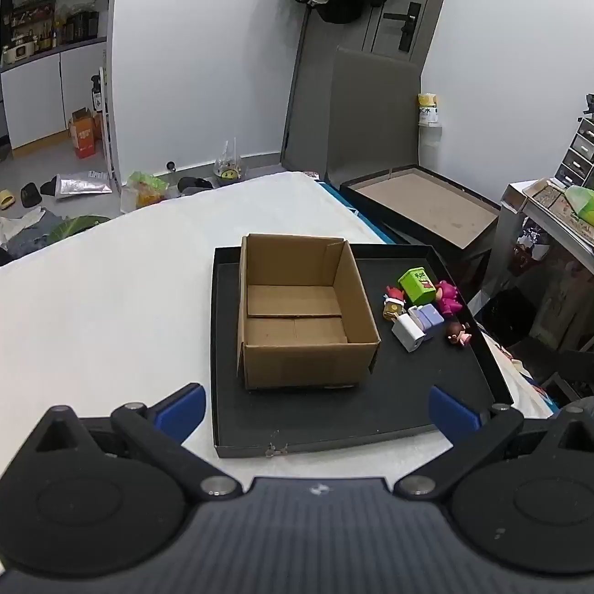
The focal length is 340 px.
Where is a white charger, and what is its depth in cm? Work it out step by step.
Position in the image: (409, 335)
Opposite edges: (396, 318), (418, 345)
Size in the image = √((418 - 396)² + (345 - 318)²) = 35 px
Actual size ≈ 5.5 cm
Distance from the camera = focal length · actual size / size in the image = 340 · 5.5 / 35 = 53.4 cm
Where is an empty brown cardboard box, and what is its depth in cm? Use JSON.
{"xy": [297, 315], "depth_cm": 52.4}
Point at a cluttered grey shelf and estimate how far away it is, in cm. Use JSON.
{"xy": [582, 148], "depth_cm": 56.8}
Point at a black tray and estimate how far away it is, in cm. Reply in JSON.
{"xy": [413, 393], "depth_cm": 47.2}
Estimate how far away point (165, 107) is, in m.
1.291
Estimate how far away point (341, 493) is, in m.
0.058
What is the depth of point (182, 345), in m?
0.470
